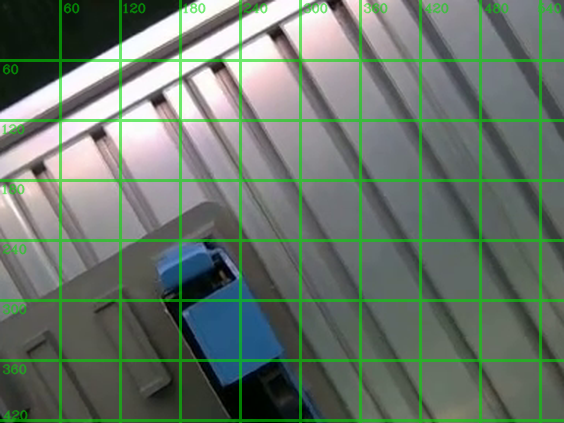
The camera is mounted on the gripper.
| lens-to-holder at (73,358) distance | 0.308 metres |
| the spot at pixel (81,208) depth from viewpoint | 0.320 metres |
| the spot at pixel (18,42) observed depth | 1.085 metres |
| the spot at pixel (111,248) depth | 0.320 metres |
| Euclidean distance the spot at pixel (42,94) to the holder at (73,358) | 0.150 metres |
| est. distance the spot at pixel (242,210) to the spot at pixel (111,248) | 0.077 metres |
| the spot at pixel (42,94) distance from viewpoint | 0.319 metres |
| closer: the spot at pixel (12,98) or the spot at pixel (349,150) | the spot at pixel (349,150) |
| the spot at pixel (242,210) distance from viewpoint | 0.332 metres |
